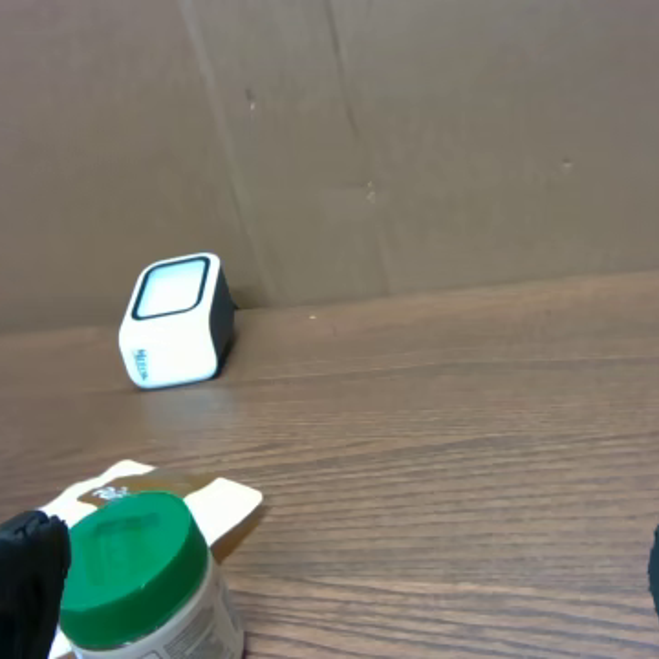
Q: Does the jar lie closer than 10 centimeters to the tips of the claw? Yes or no?
A: no
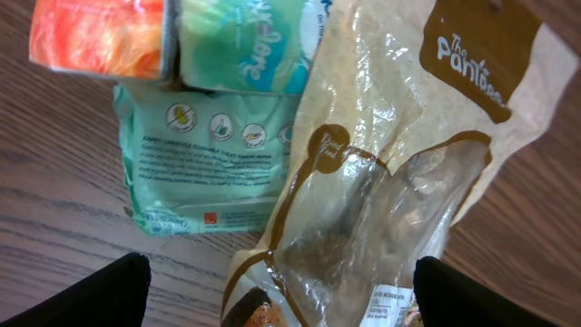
Q: Does the barcode label at (379,309) lie closer than 4 centimeters to the tips of the claw? Yes or no?
A: no
